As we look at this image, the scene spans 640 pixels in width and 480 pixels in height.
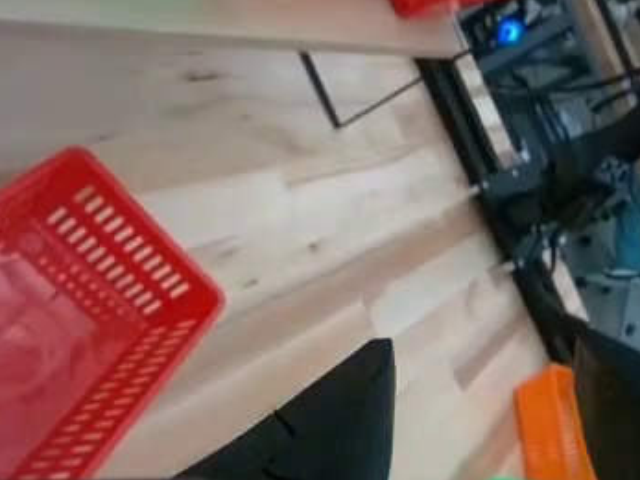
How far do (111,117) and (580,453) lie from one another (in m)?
0.587

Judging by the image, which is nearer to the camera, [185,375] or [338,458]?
[338,458]

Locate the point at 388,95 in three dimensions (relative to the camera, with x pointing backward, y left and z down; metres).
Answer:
(-0.680, -0.079, -0.164)

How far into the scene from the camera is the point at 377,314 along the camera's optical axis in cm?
53.3

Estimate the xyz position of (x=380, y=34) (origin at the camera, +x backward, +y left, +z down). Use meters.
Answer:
(-0.408, -0.042, -0.139)

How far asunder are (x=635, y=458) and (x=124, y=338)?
332 mm

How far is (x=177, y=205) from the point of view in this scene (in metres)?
0.430

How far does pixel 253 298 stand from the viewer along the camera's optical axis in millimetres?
444

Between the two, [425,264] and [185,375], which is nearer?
[185,375]

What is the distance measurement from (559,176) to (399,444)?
15.19 inches

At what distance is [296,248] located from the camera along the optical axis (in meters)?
0.492

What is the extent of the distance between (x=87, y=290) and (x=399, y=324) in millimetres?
278

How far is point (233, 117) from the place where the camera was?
49.7 cm

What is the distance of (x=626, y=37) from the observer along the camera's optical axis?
190.8cm

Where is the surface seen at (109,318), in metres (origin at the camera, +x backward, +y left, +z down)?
(-0.366, 0.117, 0.045)

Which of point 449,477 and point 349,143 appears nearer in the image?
point 449,477

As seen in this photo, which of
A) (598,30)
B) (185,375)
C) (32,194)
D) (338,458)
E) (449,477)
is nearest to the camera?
(338,458)

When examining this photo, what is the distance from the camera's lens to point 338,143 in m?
0.582

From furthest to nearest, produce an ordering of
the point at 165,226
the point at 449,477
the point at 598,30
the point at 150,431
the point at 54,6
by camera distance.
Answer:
the point at 598,30 > the point at 449,477 > the point at 165,226 > the point at 150,431 > the point at 54,6

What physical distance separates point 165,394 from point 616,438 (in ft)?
1.081

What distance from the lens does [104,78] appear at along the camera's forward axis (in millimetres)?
426

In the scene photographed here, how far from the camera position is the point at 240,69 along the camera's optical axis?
0.522 meters

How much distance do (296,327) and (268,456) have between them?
39.9cm
